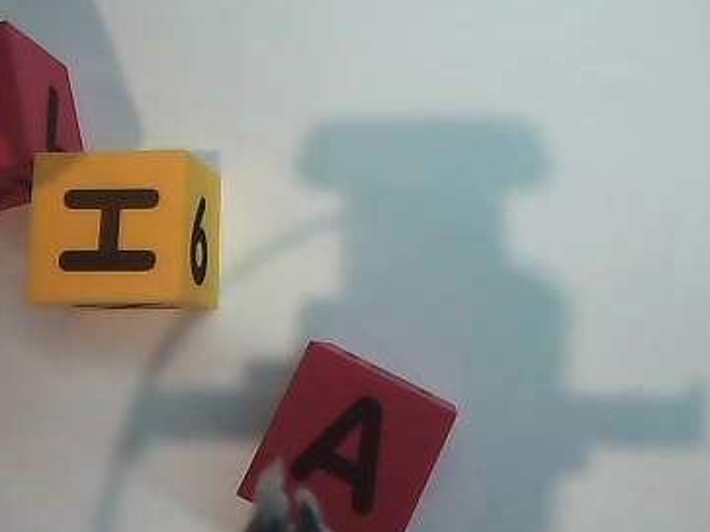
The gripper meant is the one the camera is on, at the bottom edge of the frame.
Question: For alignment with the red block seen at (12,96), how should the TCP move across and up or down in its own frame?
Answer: left: 11.5 centimeters, down: 5.0 centimeters

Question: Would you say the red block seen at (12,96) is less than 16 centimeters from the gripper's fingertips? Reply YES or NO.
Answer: NO

